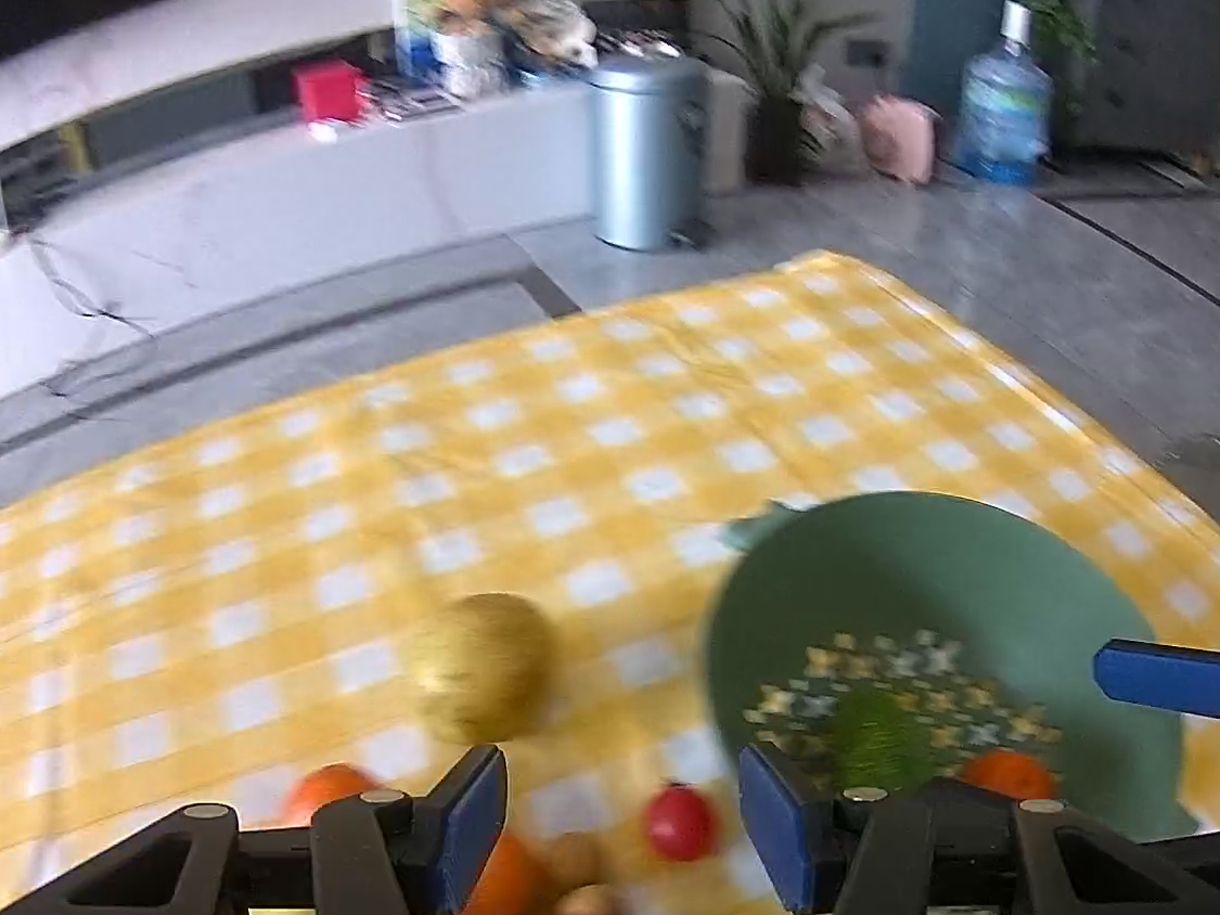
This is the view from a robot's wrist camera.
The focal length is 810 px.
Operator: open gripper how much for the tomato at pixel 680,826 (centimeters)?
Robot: 2.8 centimeters
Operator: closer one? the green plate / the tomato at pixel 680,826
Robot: the tomato
